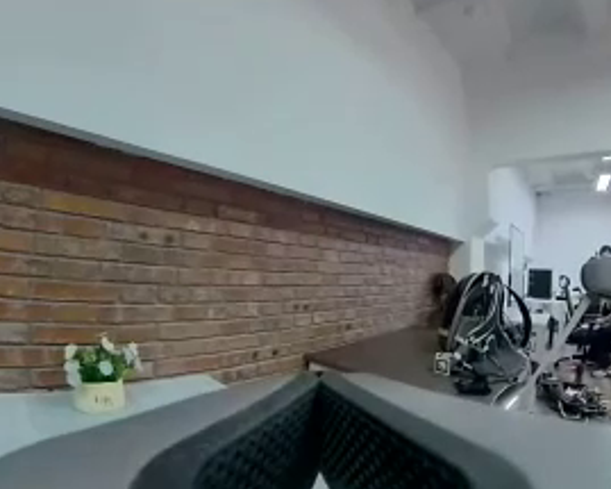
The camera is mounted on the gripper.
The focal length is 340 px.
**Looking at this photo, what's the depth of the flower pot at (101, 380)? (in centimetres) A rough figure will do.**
72 centimeters

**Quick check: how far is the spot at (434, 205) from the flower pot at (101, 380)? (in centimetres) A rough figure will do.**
207 centimeters

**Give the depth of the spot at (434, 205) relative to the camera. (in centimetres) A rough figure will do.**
219 centimeters

